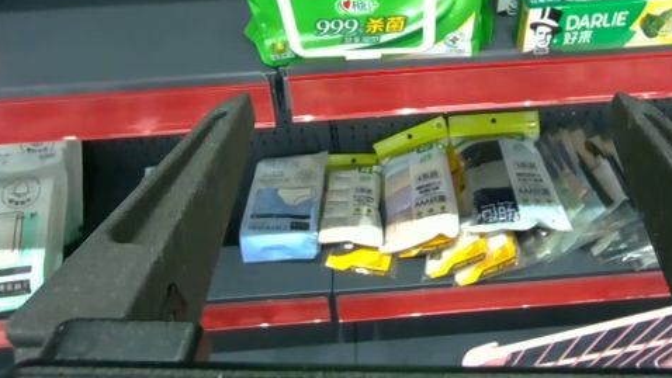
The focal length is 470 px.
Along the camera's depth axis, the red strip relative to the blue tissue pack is closer.
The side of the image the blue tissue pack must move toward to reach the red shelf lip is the right.
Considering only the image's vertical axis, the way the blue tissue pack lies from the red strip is down.
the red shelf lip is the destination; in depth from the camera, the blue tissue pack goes closer
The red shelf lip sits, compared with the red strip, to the right in the photo.
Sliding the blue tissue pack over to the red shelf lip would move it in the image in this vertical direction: up.
